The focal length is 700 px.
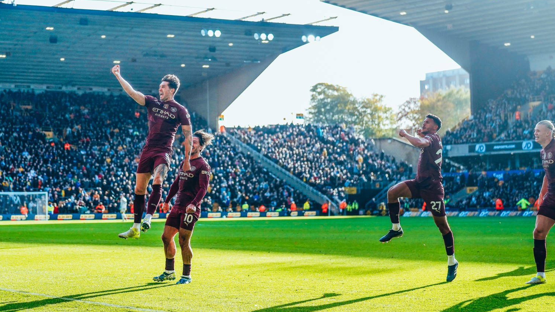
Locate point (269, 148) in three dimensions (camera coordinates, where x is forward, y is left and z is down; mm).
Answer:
(58757, 691, -670)

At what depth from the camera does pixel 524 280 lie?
10472mm

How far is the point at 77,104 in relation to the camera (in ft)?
185

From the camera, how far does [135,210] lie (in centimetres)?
1099

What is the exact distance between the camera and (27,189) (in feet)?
146

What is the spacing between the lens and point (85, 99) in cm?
5753

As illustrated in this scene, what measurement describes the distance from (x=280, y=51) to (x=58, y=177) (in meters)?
19.2

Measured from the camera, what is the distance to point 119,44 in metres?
48.3

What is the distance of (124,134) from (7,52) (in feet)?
36.2

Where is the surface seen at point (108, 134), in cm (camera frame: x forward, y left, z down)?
(5421, 1322, -169)

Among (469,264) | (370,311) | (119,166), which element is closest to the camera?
(370,311)

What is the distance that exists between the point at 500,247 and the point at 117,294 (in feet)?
36.8

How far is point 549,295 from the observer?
8.83 metres

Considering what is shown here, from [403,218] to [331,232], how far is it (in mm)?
18045

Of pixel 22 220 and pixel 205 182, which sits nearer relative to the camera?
pixel 205 182

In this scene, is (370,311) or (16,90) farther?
(16,90)

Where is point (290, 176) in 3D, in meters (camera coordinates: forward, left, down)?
(54.93, -1.05, 1.59)

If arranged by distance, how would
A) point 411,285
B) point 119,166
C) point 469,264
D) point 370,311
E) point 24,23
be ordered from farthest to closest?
point 119,166, point 24,23, point 469,264, point 411,285, point 370,311

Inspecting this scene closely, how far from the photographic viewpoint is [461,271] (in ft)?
38.6

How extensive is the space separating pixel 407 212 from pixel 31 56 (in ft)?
94.2

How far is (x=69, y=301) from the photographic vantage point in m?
8.49

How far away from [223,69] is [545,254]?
50378 millimetres

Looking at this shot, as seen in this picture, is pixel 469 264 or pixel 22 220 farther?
pixel 22 220
